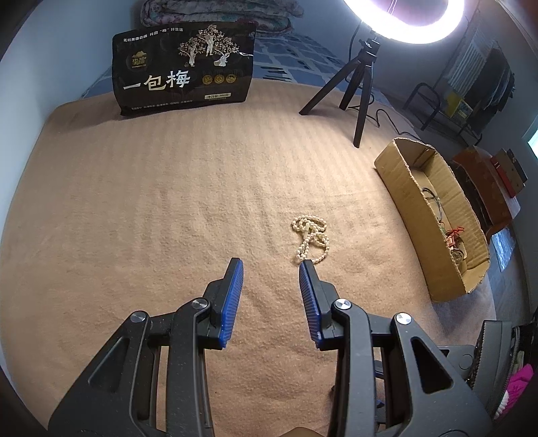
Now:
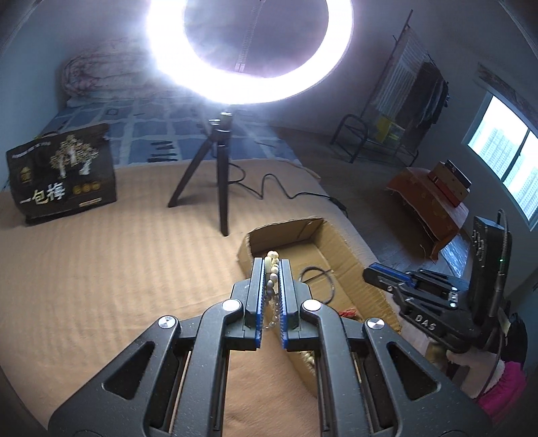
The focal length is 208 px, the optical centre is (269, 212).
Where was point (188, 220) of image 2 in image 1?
[324, 127]
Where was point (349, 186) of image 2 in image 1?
hidden
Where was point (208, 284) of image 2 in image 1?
[355, 180]
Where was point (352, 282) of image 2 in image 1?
[453, 210]
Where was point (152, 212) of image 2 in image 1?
[287, 114]
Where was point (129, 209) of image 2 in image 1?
[262, 109]
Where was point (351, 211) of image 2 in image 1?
hidden
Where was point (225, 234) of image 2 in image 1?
[357, 145]
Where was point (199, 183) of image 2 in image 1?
[325, 102]
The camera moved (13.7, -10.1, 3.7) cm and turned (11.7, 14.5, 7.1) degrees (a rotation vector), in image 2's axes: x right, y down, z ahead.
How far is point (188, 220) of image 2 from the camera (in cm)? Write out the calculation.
In image 1: (324, 127)
Lens distortion: too large to triangulate
Depth by eye ≈ 35.2 cm
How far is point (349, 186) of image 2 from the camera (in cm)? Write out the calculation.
In image 1: hidden, so can't triangulate
Depth by eye ≈ 139.3 cm
